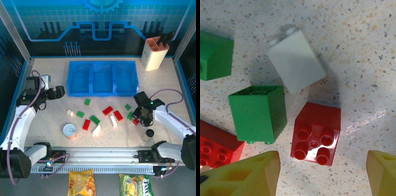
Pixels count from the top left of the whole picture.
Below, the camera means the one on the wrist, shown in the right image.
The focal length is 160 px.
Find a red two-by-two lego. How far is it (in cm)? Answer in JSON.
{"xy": [315, 133], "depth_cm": 11.3}
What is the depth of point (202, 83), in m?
0.153
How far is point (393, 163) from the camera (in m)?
0.072
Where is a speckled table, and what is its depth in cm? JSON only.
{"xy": [385, 61], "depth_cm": 12.6}
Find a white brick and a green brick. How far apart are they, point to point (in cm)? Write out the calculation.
White brick: at (296, 61), depth ≈ 11.9 cm
Green brick: at (259, 112), depth ≈ 11.8 cm
Gap across the image ≈ 4.7 cm
Depth gap = 11.9 − 11.8 = 0.1 cm
Straight-line distance = √(gap across the image² + depth gap²) = √(4.7² + 0.1²) = 4.7 cm
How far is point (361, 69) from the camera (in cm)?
13.0
